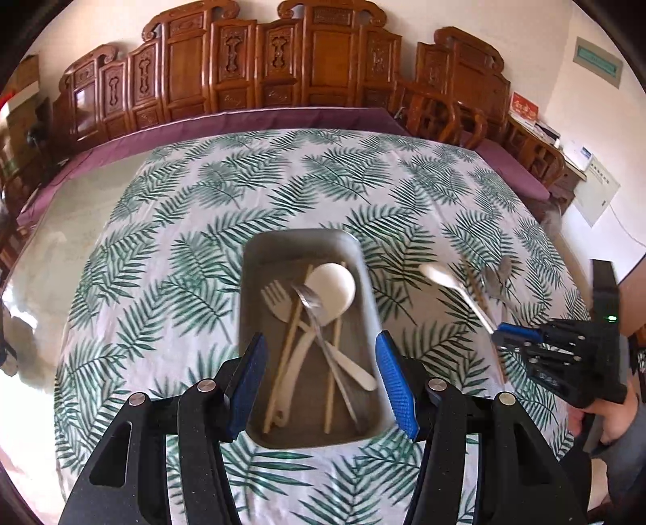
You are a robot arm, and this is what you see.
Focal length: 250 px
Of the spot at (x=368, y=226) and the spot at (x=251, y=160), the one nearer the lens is the spot at (x=368, y=226).
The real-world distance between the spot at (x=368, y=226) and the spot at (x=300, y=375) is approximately 23.0 centimetres.
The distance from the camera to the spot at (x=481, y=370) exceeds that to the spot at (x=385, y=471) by 6.3 centimetres.
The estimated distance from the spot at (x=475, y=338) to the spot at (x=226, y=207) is 39.7 centimetres.
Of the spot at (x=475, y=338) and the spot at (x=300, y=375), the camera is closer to the spot at (x=300, y=375).
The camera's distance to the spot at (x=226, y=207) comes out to 35.5 centimetres.
